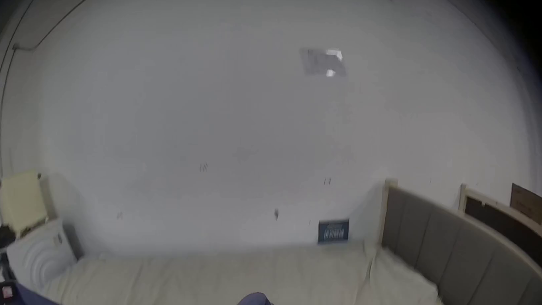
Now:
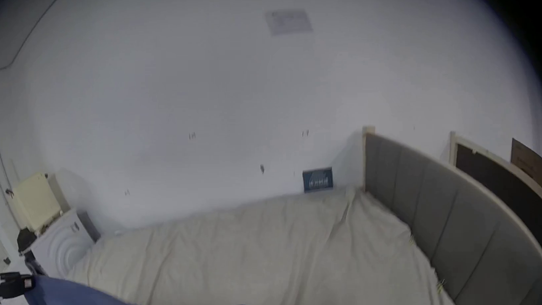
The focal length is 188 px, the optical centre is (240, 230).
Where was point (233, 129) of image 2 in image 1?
[251, 164]
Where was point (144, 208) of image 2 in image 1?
[135, 236]
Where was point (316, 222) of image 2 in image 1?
[337, 281]
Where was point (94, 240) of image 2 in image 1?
[77, 259]
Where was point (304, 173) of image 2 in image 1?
[320, 223]
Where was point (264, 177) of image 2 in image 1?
[276, 223]
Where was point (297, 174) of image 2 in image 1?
[313, 224]
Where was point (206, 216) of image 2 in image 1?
[206, 258]
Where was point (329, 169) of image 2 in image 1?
[346, 220]
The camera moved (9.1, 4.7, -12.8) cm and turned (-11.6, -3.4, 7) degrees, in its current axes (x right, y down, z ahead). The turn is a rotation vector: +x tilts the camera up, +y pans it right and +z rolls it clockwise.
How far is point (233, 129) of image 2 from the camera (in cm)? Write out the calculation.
Match in image 1: (251, 164)
Lens distortion: too large to triangulate
Estimated depth: about 91.4 cm
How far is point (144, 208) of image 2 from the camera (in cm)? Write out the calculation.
Match in image 1: (135, 236)
Lens distortion: too large to triangulate
Estimated depth: about 126.8 cm
